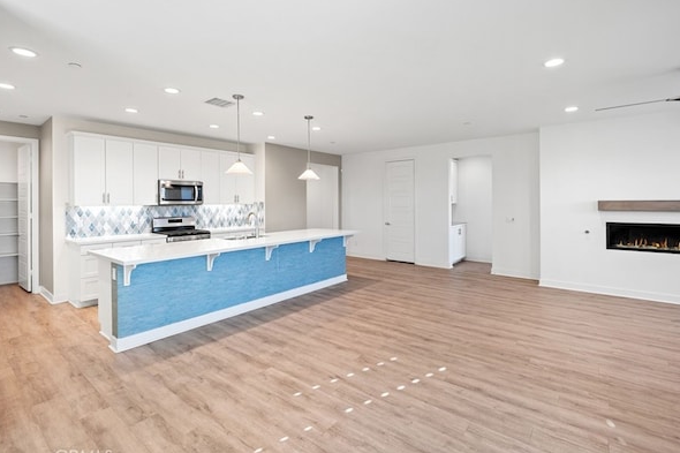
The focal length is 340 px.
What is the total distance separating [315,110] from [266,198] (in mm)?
2872

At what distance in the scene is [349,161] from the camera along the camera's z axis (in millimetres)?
8928

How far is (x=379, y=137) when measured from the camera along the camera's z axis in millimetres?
6609

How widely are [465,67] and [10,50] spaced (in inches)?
152

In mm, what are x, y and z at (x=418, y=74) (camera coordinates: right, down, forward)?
(776, -1499, 3329)

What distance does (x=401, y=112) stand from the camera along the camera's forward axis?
187 inches

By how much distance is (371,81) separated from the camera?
3509 millimetres

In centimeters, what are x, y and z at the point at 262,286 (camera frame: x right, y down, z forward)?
(-107, 82, 467)

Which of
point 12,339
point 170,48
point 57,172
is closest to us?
point 170,48

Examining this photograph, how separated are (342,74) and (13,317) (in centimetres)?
498

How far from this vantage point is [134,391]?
8.53 feet

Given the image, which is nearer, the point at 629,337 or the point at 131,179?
the point at 629,337

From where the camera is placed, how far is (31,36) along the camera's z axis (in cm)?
250

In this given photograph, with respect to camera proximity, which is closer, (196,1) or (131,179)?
(196,1)

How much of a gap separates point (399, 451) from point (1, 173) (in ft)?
24.8

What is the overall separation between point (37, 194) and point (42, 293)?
1559 mm

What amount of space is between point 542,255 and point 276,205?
5069 millimetres

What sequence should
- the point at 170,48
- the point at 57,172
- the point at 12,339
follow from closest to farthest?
the point at 170,48 → the point at 12,339 → the point at 57,172

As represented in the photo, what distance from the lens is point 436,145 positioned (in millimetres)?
7391

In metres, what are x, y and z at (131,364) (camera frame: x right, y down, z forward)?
(-1.85, 1.23, 3.03)

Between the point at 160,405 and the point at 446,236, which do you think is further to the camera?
the point at 446,236

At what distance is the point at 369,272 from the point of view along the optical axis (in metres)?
7.00

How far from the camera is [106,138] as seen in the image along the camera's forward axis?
500 centimetres
